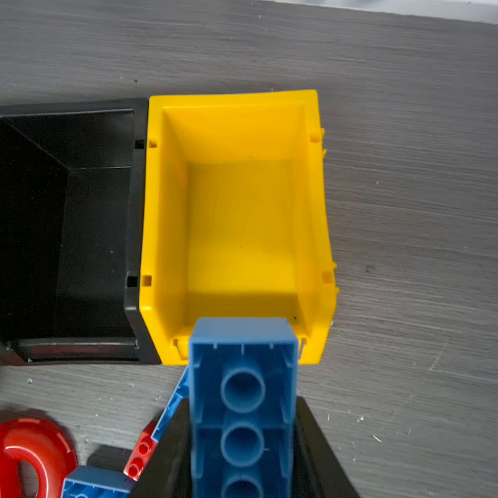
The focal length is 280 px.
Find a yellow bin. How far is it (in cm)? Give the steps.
Position in the image: (163, 216)
Edge pixels: (143, 228), (328, 227)
Size in pixels = √((328 − 143)² + (228 − 227)²) = 185 px
Physical size ≈ 12.0 cm
Depth = focal length × physical size / size in pixels = 280 × 12.0 / 185 = 18.2 cm
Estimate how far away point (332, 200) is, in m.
0.262
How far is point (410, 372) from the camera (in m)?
0.234
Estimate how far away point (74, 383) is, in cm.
24.6
